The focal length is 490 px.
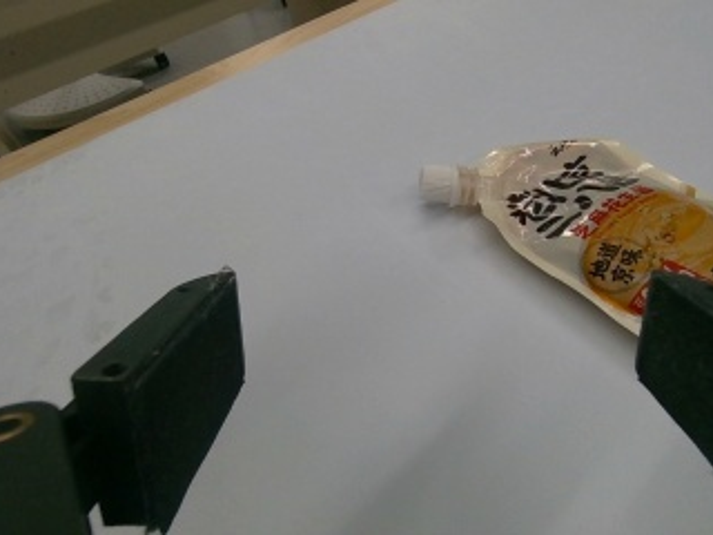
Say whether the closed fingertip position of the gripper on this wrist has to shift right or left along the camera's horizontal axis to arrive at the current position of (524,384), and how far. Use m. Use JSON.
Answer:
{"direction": "right", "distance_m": 0.042}

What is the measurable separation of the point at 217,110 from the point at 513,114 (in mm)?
206

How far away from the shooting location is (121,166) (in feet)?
1.055

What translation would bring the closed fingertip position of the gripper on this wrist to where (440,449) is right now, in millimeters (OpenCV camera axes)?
(11, 53, 46)

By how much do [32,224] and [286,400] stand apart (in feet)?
0.690

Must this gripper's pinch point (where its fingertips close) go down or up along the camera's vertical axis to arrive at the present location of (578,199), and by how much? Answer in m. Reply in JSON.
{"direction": "up", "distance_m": 0.038}

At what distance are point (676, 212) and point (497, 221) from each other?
70 millimetres

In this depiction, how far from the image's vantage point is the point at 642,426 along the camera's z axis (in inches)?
5.89

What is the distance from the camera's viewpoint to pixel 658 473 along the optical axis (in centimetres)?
13.9

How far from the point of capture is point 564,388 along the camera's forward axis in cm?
16.3

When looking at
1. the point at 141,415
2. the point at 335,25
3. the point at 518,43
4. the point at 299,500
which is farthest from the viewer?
the point at 335,25

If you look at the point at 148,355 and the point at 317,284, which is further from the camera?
the point at 317,284

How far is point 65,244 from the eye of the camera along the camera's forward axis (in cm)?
27.4

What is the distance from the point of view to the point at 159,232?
26.6 centimetres

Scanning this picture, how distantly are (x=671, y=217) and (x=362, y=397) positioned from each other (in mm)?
140

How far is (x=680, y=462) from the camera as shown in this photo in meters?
0.140

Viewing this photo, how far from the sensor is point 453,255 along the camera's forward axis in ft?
0.708

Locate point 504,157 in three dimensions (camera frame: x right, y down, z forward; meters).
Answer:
(0.076, -0.057, 0.243)

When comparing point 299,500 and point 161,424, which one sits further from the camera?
point 299,500

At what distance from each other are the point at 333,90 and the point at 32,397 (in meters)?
0.253

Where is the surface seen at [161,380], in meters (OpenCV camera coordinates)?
(-0.027, 0.016, 0.070)

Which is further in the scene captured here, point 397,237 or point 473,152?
point 473,152

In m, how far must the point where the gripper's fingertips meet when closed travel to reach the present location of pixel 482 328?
0.082

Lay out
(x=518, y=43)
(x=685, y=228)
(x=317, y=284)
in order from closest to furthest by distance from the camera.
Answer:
(x=685, y=228) < (x=317, y=284) < (x=518, y=43)

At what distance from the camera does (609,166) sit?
230mm

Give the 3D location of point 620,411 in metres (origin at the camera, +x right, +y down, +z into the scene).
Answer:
(0.088, 0.048, 0.154)

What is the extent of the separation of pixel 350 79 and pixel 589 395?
275 mm
